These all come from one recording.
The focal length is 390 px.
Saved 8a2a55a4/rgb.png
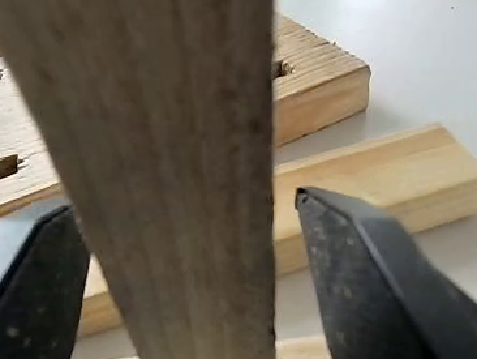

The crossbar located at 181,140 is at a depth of 1.9 inches.
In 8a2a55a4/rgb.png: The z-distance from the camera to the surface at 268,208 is 2.2 inches.
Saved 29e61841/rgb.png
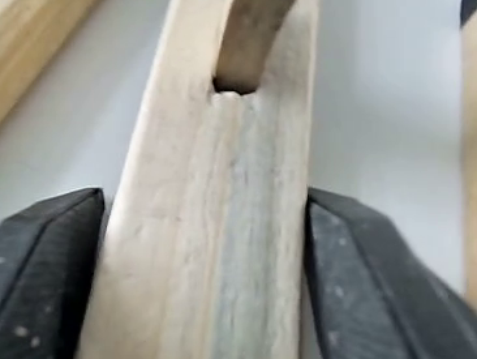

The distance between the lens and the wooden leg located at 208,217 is 3.0 inches.
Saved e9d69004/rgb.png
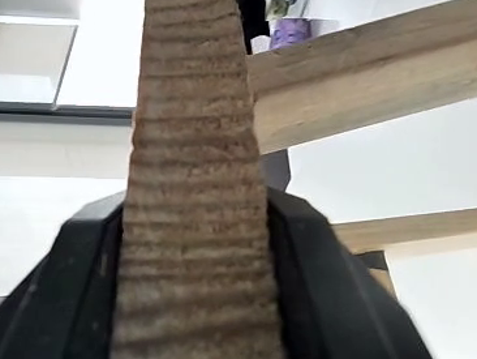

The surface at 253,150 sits 3.3 inches from the camera.
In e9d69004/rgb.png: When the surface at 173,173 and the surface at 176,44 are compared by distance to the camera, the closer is the surface at 173,173.
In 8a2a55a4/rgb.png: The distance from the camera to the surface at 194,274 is 2.5 inches.
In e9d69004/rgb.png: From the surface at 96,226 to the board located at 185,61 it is 1.9 inches.
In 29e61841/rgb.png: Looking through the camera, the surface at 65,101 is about 4.3 inches away.
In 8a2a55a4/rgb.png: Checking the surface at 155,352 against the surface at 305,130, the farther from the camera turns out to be the surface at 305,130.
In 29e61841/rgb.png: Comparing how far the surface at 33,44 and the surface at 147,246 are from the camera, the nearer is the surface at 147,246.
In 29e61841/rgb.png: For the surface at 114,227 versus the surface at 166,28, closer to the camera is the surface at 114,227.
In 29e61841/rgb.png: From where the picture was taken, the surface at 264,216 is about 3.1 inches away.
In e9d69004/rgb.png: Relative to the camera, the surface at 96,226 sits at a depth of 2.8 inches.
